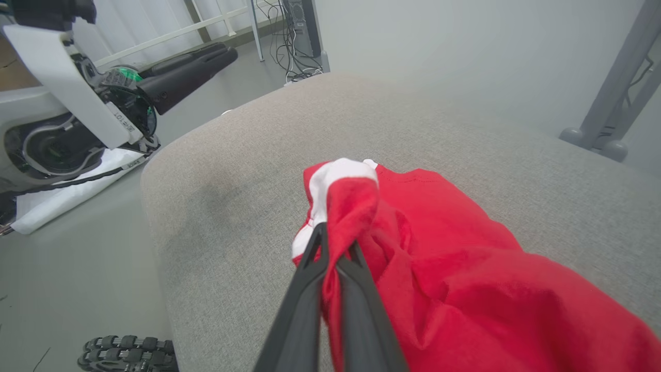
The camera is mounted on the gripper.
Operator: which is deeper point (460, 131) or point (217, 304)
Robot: point (460, 131)
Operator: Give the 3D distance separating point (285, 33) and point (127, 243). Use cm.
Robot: 161.7
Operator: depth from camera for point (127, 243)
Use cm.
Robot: 85.9
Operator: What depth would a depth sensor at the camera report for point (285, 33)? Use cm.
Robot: 172.3
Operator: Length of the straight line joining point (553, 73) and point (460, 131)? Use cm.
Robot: 34.6
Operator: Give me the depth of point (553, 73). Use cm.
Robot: 48.6
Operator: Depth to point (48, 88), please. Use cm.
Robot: 15.1
